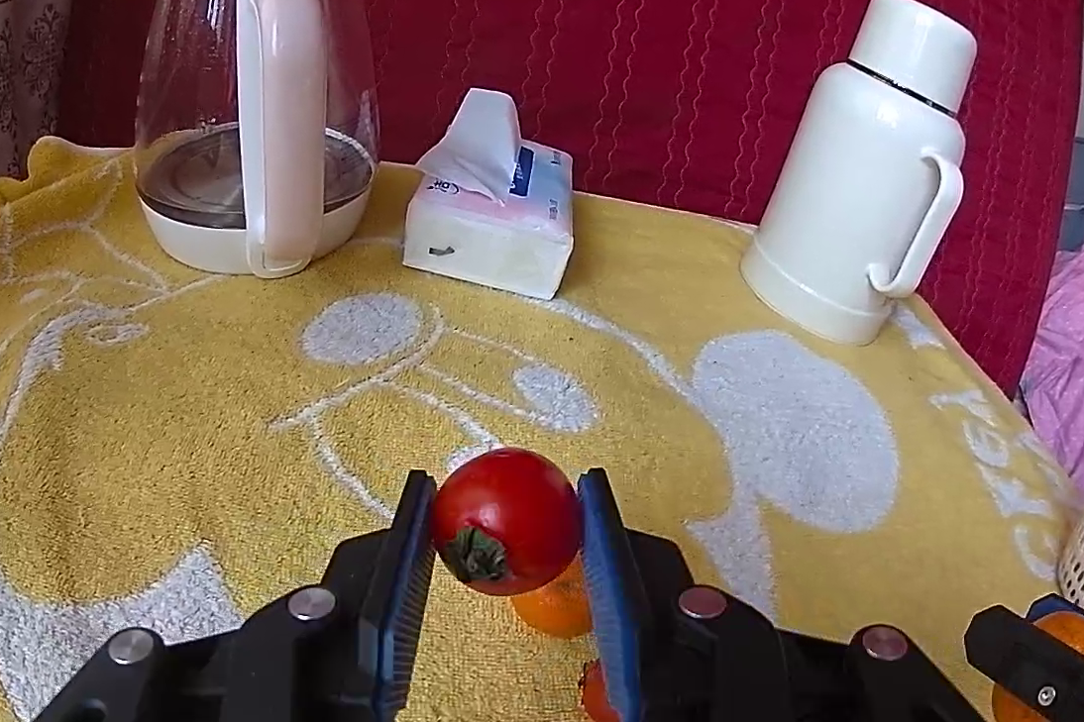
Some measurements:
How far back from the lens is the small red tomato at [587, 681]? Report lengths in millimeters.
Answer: roughly 163 mm
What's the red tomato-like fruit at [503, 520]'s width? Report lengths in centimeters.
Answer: roughly 2.8 cm
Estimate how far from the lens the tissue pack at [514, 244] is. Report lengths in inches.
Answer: roughly 13.2 in
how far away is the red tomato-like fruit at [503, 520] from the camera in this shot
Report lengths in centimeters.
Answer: roughly 10.7 cm
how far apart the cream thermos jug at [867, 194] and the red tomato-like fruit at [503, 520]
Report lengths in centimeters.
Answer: roughly 35.2 cm
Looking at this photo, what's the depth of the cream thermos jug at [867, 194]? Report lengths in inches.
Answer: roughly 13.3 in
